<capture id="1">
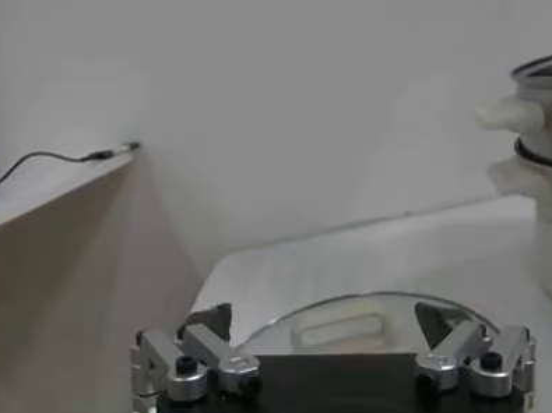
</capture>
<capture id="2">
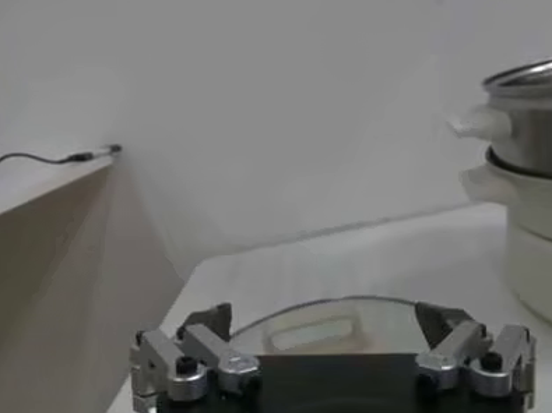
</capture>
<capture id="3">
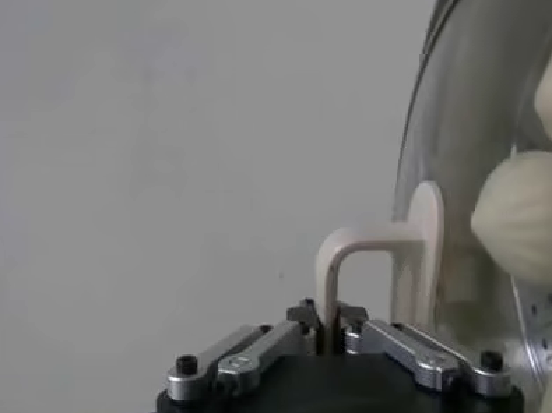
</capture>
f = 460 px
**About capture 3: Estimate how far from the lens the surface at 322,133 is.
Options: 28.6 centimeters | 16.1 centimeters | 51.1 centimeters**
51.1 centimeters

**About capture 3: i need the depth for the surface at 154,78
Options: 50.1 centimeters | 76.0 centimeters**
50.1 centimeters

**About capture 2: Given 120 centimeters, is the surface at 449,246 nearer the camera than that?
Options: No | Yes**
Yes

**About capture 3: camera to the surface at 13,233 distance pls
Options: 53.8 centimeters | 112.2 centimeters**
53.8 centimeters

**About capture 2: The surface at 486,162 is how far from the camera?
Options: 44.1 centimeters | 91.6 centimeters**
44.1 centimeters

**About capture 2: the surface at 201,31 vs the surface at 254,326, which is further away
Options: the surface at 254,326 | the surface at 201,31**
the surface at 201,31

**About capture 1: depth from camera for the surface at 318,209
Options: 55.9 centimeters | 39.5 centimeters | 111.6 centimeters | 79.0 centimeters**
79.0 centimeters

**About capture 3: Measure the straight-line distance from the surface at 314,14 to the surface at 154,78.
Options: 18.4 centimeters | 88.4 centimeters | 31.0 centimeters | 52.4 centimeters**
18.4 centimeters

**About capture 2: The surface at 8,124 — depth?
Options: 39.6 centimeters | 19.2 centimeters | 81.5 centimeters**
81.5 centimeters

